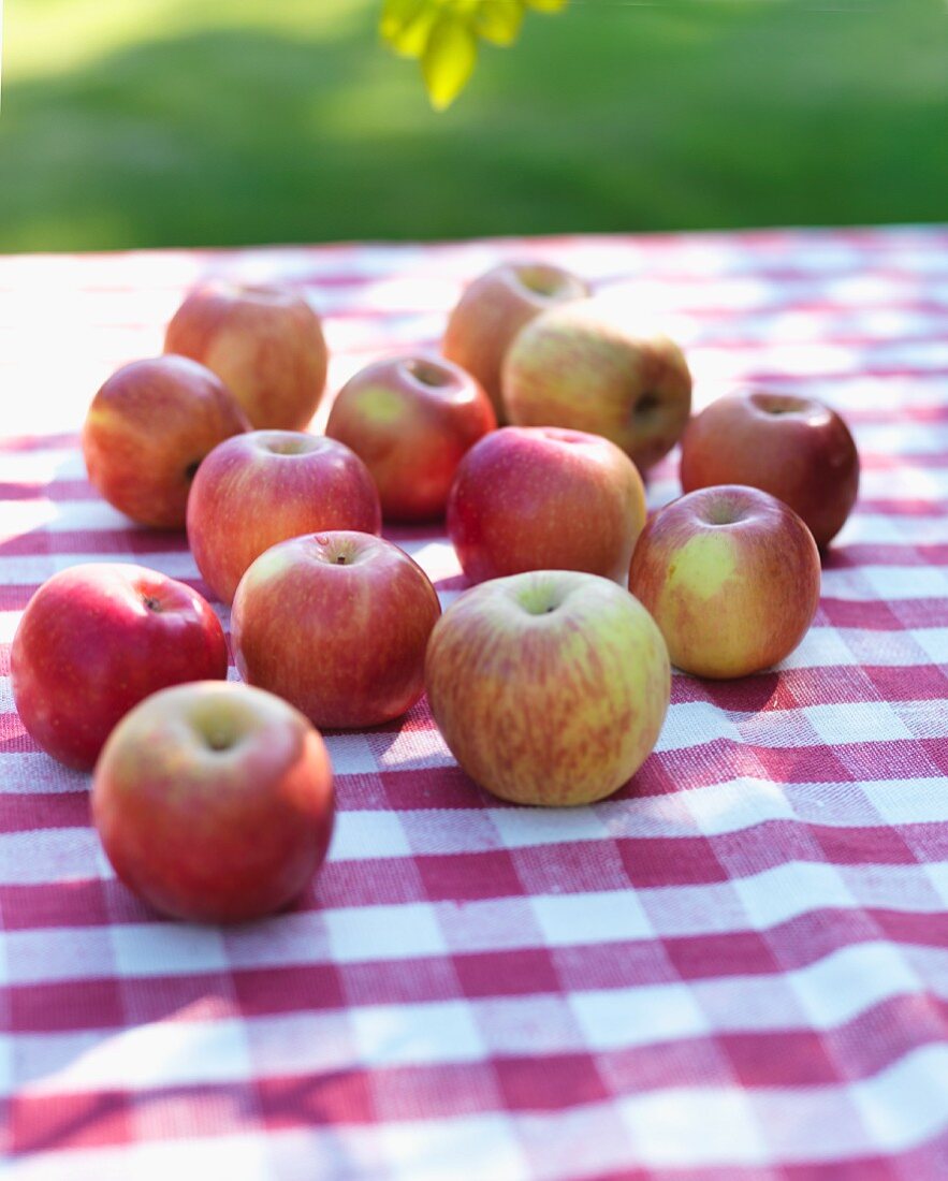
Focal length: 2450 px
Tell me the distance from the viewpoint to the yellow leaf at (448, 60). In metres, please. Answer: 1.30 m
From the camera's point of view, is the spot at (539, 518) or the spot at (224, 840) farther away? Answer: The spot at (539, 518)
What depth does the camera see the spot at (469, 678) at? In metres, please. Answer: 1.22 m
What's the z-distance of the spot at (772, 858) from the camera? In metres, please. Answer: 1.21 m
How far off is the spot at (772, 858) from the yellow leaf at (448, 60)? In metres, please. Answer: 0.45 m
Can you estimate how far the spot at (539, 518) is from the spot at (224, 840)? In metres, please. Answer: 0.39 m
